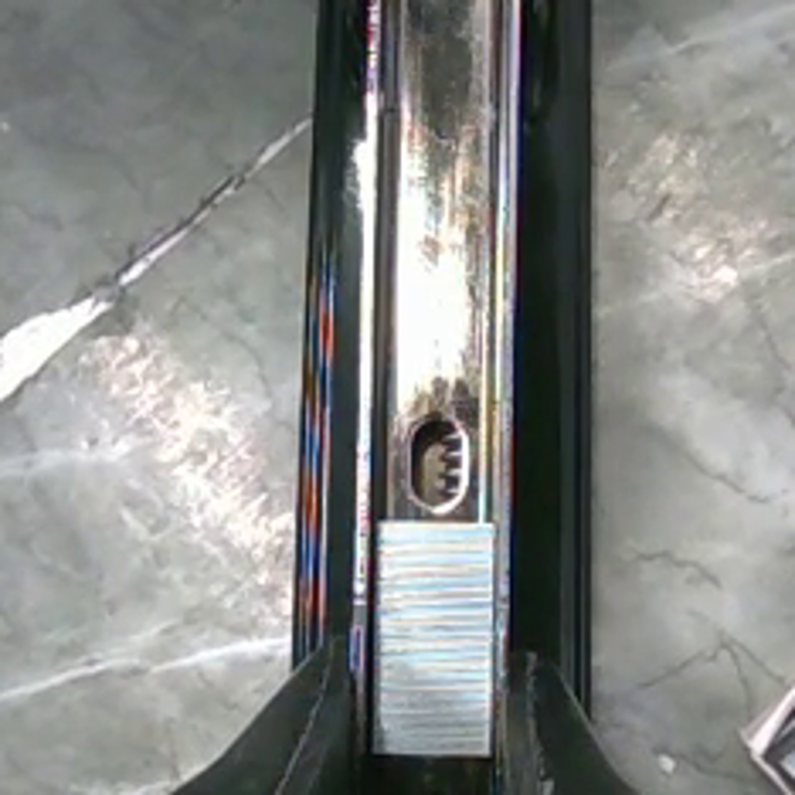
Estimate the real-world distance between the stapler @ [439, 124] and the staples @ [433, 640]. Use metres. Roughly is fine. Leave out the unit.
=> 0.05
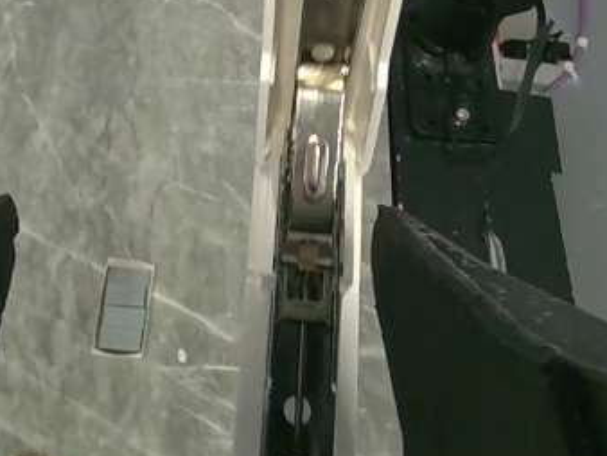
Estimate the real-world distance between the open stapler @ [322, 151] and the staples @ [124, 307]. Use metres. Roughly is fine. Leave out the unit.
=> 0.30
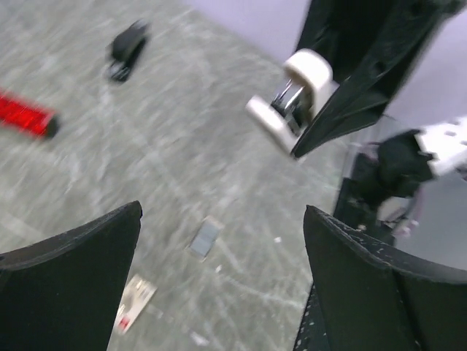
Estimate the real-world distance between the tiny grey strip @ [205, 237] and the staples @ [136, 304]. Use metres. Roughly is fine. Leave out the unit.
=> 0.12
